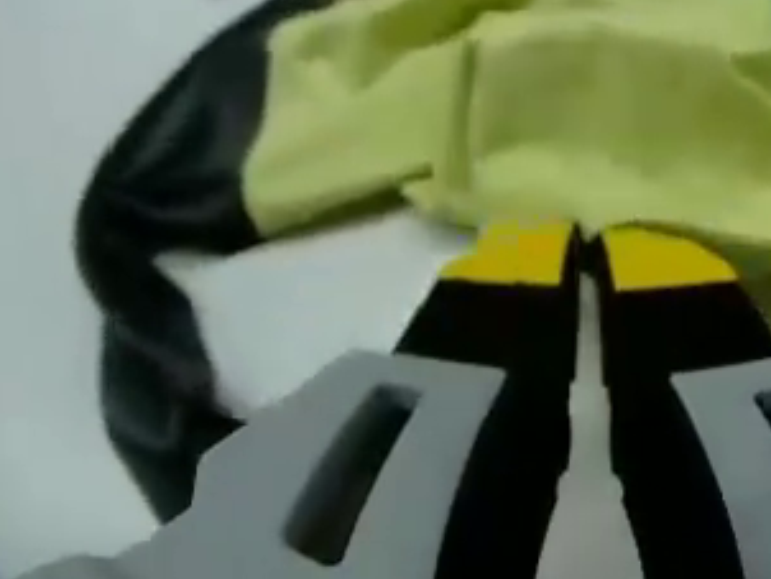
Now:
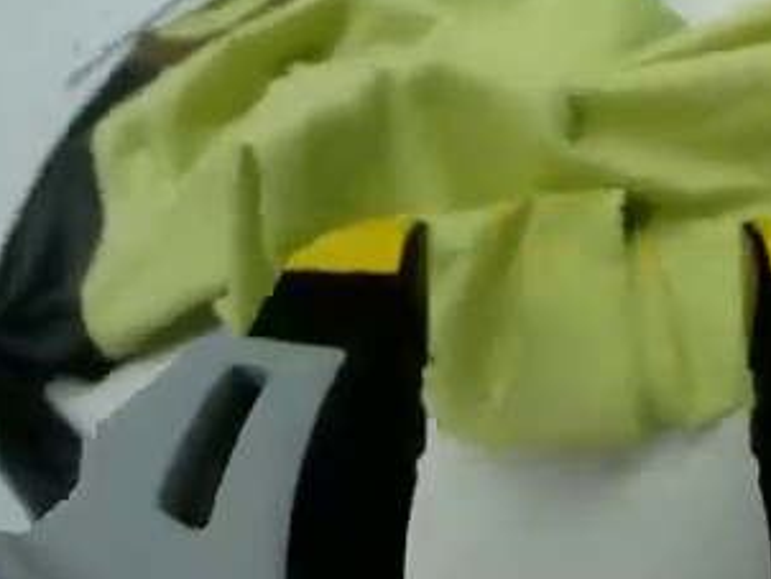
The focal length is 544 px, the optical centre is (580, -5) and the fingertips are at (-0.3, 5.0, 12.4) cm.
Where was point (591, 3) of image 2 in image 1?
[744, 10]
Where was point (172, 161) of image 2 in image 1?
[354, 72]
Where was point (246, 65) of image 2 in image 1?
[443, 3]
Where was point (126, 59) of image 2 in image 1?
out of view
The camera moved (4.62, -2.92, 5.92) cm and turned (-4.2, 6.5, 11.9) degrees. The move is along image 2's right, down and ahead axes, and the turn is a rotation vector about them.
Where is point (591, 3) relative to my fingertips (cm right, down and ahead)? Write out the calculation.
Match in image 1: (744, 10)
Lens distortion: too large to triangulate
Estimated depth: about 21.8 cm
Right of the camera = (x - centre x) * depth / focal length = (591 - 580) * 21.8 / 544 = 0.4 cm
Down from the camera = (y - centre y) * depth / focal length = (3 - (-5)) * 21.8 / 544 = 0.3 cm
Offset = (right, down, depth) - fingertips = (0.4, 0.3, 21.8) - (-0.3, 5.0, 12.4) = (0.7, -4.7, 9.4) cm
Between the fingers? no
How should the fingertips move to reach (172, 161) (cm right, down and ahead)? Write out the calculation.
Match in image 1: (354, 72)
Lens distortion: too large to triangulate
Estimated depth: about 17.4 cm
Right of the camera: about -17.3 cm
Down from the camera: about 7.1 cm
Offset = (right, down, depth) - fingertips = (-17.3, 7.1, 17.4) - (-0.3, 5.0, 12.4) = (-17.0, 2.1, 5.0) cm
Between the fingers? no
